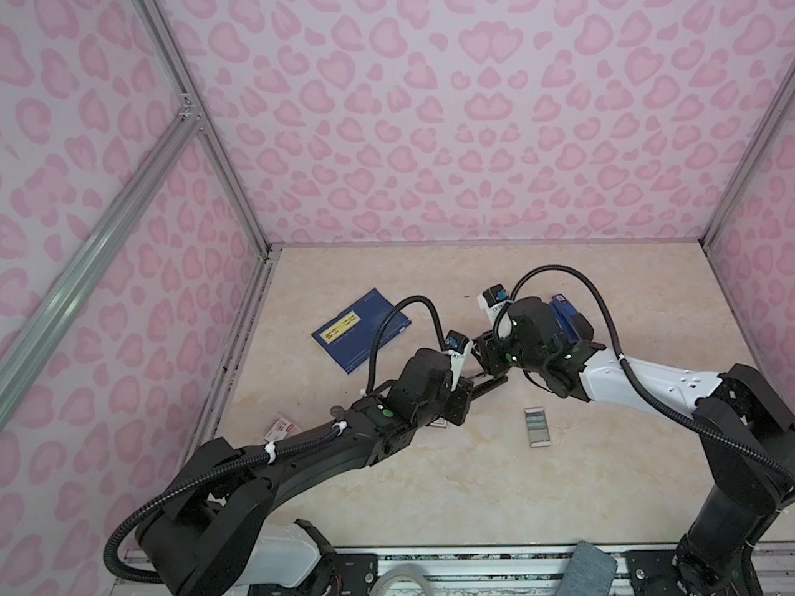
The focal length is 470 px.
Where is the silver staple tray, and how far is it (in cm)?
(536, 422), 91.5 cm
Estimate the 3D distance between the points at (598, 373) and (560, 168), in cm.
61.9
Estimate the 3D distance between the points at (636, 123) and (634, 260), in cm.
35.1
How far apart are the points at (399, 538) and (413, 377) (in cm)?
33.2
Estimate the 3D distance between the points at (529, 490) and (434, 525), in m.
0.179
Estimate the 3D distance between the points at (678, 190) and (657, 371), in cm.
72.9
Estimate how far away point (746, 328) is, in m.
1.120
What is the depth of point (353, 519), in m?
0.811
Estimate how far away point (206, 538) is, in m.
0.419
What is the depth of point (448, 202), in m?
1.169
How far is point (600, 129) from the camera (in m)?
1.023
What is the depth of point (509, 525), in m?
0.803
